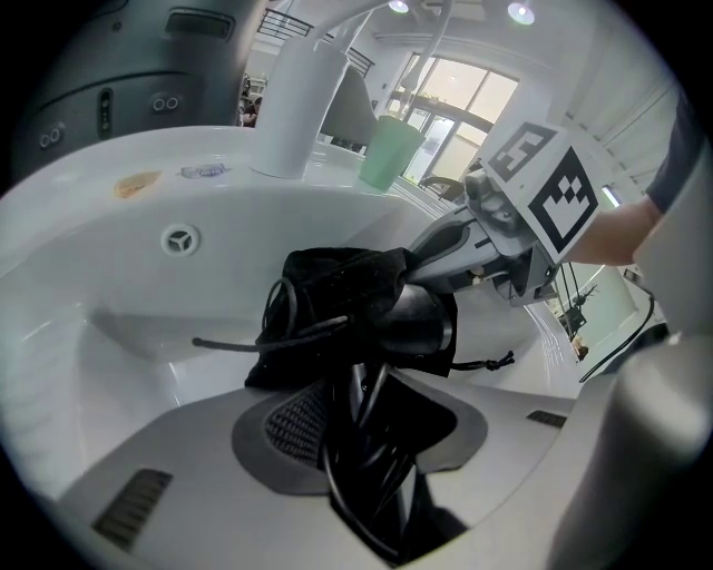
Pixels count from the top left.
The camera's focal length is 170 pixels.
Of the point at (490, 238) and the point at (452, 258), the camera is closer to the point at (490, 238).
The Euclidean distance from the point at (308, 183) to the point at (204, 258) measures 4.3 inches.
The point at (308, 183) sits 5.3 inches from the camera.
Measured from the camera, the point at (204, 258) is 4.1 inches away.
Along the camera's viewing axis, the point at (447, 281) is 5.3 inches out.
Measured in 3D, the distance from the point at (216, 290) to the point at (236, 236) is 2.1 inches.
